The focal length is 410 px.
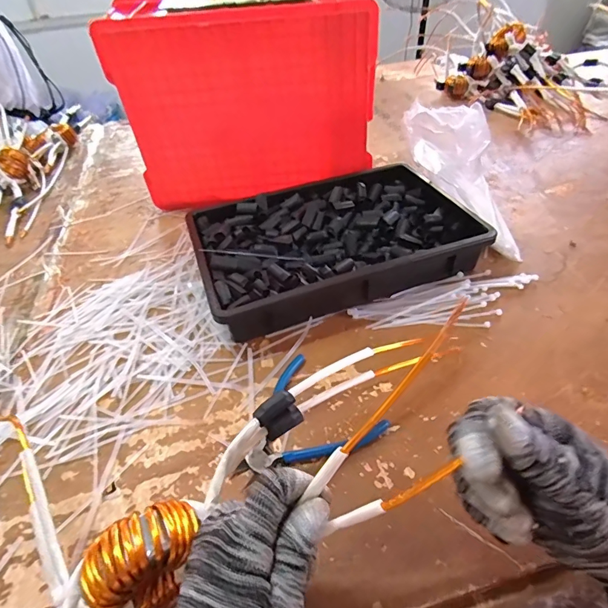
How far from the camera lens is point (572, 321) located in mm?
474

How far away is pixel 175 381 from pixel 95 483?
0.389 feet

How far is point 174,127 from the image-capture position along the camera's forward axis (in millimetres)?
639

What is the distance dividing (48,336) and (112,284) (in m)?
0.11

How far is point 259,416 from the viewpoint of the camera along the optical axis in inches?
12.58

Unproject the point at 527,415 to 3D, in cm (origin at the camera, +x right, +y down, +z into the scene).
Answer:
(12.6, 6.3, 22.8)

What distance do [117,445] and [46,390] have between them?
0.12 meters

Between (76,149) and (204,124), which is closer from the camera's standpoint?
(204,124)

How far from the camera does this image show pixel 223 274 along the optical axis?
504mm

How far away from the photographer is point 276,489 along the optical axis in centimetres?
23.5

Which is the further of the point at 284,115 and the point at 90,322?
the point at 284,115

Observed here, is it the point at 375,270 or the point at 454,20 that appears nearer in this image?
the point at 375,270

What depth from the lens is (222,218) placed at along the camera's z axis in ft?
2.00

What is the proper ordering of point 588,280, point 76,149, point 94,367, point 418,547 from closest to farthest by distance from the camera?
point 418,547, point 94,367, point 588,280, point 76,149

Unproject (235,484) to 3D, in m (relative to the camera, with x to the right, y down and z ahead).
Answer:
(-0.062, 0.163, 0.374)

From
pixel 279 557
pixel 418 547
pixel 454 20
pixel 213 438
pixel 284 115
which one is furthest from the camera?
pixel 454 20

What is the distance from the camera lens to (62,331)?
0.53 m

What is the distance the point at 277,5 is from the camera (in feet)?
1.76

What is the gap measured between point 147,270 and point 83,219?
0.745 feet

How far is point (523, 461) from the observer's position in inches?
8.33

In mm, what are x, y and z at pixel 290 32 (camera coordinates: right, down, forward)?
(-19, -369, 552)

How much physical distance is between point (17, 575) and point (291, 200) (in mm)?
521

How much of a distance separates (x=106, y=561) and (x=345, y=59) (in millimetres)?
626
